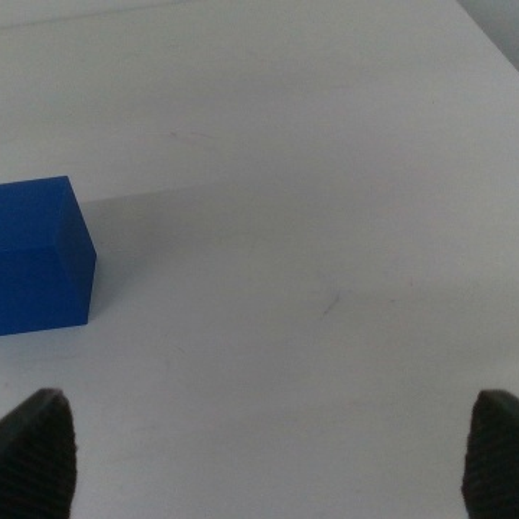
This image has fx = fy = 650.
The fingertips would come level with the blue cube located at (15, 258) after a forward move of 6.2 inches.
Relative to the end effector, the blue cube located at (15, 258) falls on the left.
